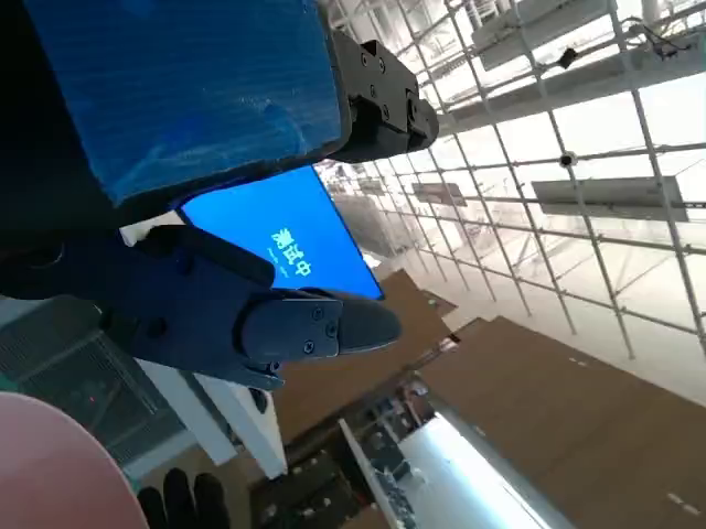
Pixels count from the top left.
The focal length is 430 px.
Between the spot at pixel 221,424 and the spot at pixel 71,433, the one that lies farther from the camera is the spot at pixel 221,424.
From where the picture was taken, the spot at pixel 40,482 is about 28.9cm away.
Comparing how far the spot at pixel 317,276 and the spot at pixel 31,498 are from the camera, the farther is the spot at pixel 317,276.
